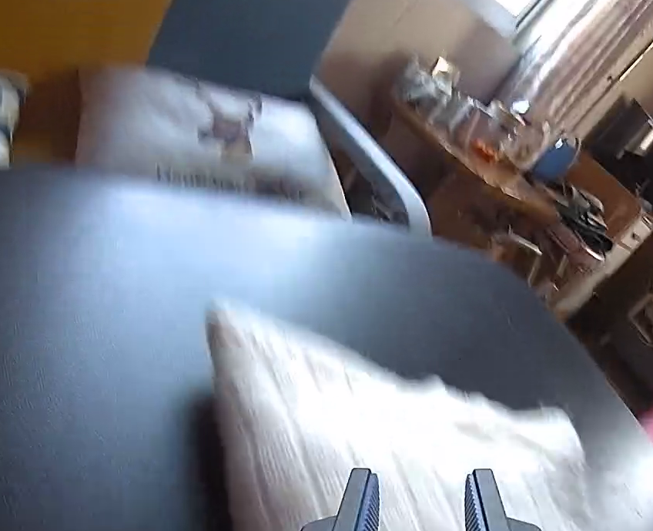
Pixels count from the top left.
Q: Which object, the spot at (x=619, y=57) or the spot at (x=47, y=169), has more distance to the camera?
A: spot at (x=619, y=57)
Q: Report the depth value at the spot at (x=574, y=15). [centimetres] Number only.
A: 138.3
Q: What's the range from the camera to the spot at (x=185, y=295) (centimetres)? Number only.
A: 33.7
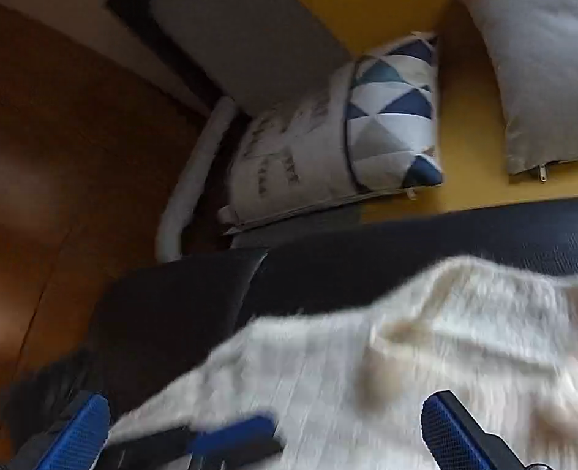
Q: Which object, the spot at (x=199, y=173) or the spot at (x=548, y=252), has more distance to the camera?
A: spot at (x=199, y=173)
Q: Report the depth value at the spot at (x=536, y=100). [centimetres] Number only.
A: 35.6
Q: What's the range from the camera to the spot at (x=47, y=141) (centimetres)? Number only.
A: 111.8
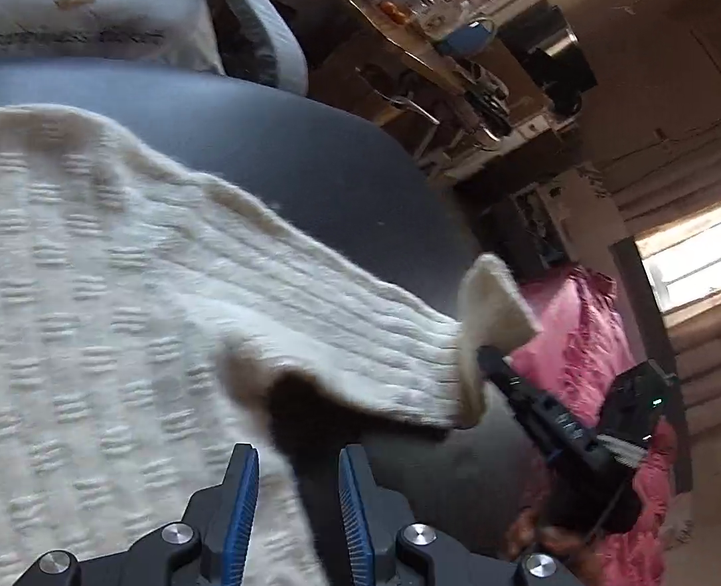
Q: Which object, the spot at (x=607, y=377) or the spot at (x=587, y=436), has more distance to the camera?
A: spot at (x=607, y=377)
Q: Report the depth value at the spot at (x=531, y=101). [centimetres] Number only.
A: 179.1
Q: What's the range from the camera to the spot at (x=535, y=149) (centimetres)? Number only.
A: 253.2
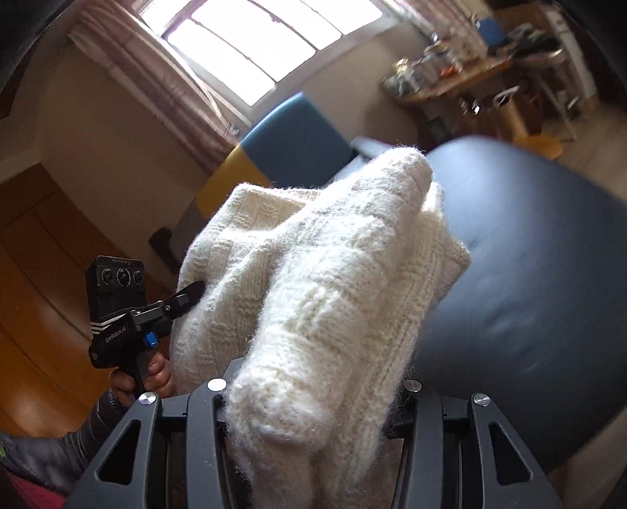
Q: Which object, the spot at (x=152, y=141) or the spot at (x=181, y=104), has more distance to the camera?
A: spot at (x=152, y=141)
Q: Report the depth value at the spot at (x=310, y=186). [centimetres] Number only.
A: 107.4
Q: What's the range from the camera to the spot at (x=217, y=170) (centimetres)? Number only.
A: 112.9
